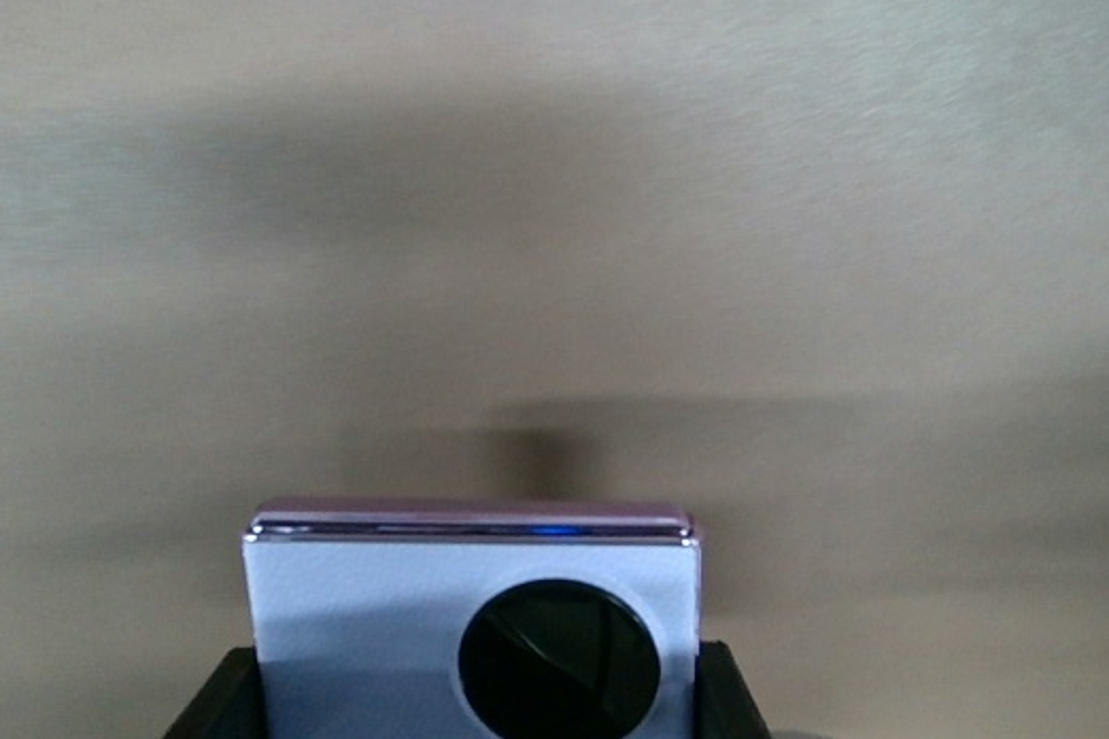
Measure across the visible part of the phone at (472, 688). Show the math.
Actual size ≈ 7.0 cm
Edges: (264, 688), (691, 688)
Apparent size = 691 − 264 = 427 px
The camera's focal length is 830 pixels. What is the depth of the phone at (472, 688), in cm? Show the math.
Distance = focal length × actual size ÷ apparent size = 830 × 7.0 ÷ 427 = 13.6 cm
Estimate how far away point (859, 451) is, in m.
0.182
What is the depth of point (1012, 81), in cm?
15.8
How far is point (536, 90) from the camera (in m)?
0.167
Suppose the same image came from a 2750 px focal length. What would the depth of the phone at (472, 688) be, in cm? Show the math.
Distance = focal length × actual size ÷ apparent size = 2750 × 7.0 ÷ 427 = 45.1 cm
